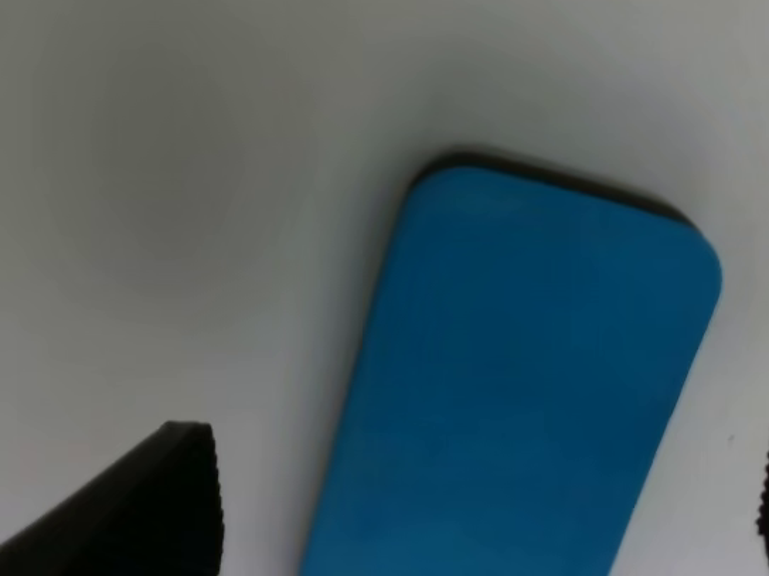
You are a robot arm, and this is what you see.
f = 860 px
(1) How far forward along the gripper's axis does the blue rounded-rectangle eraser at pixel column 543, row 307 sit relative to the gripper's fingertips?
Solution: 1.6 cm or so.
